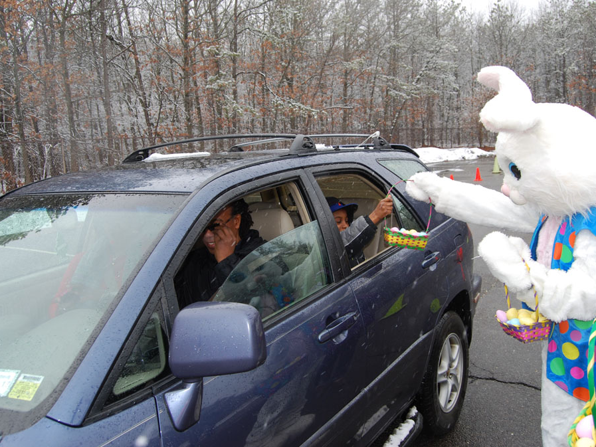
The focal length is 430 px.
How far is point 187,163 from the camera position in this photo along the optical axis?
2.16m

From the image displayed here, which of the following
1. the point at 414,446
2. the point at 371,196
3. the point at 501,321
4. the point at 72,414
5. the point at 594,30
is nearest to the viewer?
the point at 72,414

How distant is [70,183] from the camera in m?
1.99

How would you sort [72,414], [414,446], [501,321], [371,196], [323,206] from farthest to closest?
[371,196]
[414,446]
[323,206]
[501,321]
[72,414]

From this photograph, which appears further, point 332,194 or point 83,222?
point 332,194

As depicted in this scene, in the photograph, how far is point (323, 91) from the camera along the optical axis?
79.3 feet

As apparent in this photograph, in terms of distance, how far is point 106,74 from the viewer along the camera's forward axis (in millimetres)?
15016

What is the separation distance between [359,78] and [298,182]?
1051 inches

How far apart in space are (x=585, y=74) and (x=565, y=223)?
145 ft

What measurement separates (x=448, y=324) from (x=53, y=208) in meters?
2.28

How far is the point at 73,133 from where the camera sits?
14705mm

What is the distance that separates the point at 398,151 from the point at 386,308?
1419 mm

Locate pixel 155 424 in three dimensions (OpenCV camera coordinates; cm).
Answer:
(-39, 55, 119)

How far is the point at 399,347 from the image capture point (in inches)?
87.3

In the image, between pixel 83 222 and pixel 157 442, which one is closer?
pixel 157 442

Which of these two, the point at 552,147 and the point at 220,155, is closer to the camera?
the point at 552,147

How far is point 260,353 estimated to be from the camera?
1177 millimetres

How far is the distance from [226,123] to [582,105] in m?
33.1

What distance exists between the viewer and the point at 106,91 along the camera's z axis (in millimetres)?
15356

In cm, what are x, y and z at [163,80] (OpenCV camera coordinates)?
(-507, -540, 1649)

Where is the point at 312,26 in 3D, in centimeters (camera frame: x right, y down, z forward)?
(71, -951, 2094)

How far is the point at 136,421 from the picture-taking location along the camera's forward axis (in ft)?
3.84

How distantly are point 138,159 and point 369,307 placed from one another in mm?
1801
